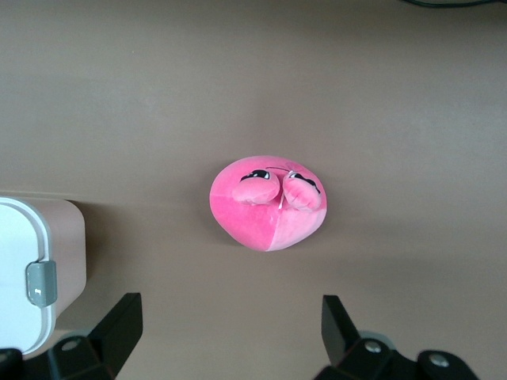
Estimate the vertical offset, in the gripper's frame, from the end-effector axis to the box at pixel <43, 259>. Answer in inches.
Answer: Go 2.7 inches down.
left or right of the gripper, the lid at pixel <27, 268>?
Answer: Should be left.
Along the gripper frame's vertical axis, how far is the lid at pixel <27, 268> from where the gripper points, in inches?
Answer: It's 3.1 inches down in the gripper's frame.
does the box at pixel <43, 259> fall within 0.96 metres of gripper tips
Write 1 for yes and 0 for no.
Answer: 1
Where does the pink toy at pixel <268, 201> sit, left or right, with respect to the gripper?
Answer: right
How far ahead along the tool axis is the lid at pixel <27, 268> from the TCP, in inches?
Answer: That'd be 10.0 inches.
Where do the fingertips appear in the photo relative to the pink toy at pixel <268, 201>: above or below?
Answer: In the photo, the fingertips are below the pink toy at pixel <268, 201>.
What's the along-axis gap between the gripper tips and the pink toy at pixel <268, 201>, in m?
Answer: 0.219 metres more.
